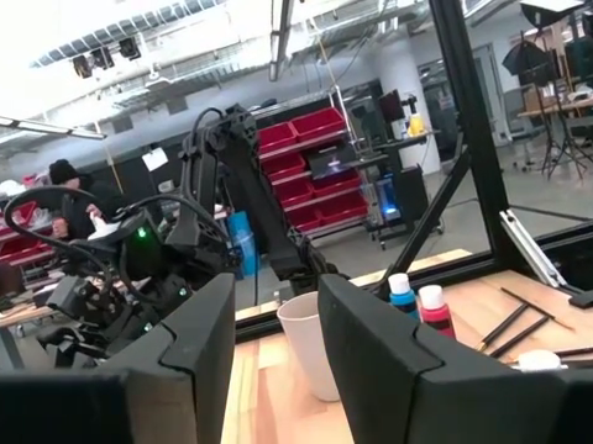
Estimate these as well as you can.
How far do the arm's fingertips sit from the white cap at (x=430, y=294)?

17.6 inches

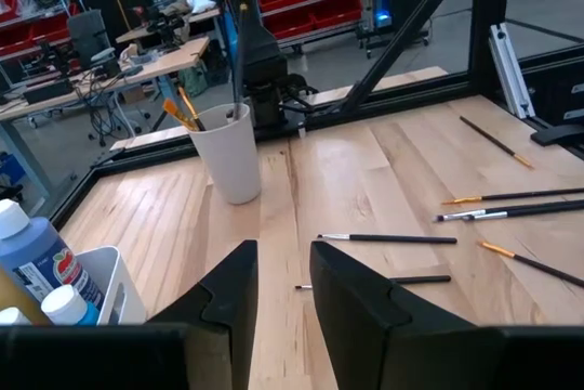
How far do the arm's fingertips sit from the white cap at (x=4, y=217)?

10.3 inches

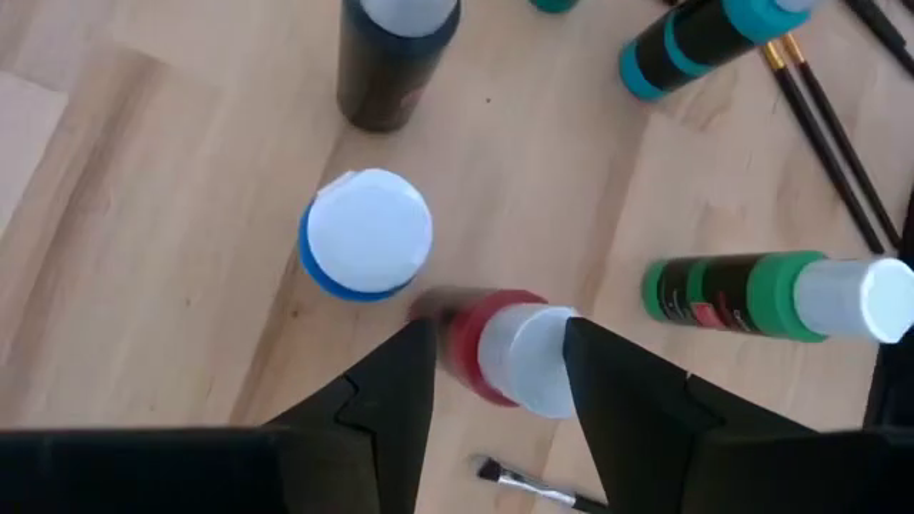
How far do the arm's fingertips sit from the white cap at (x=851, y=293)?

4.5 inches

